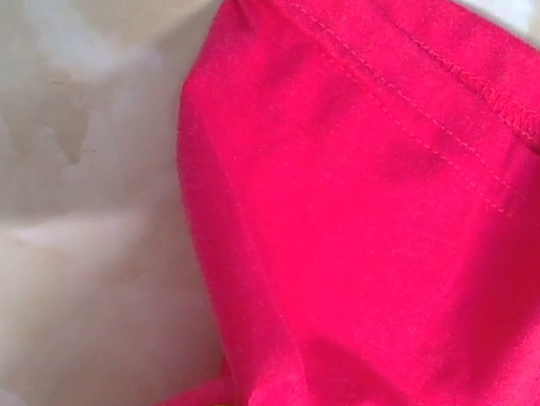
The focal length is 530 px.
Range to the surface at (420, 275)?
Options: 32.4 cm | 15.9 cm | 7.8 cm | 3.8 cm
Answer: 15.9 cm
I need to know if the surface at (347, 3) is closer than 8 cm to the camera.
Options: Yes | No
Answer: No
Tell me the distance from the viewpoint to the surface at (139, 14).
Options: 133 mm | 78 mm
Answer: 133 mm
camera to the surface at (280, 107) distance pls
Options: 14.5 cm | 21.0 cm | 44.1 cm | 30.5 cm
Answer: 14.5 cm
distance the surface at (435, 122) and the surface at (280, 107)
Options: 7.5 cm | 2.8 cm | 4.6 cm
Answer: 4.6 cm
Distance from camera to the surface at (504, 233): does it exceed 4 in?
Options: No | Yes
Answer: Yes
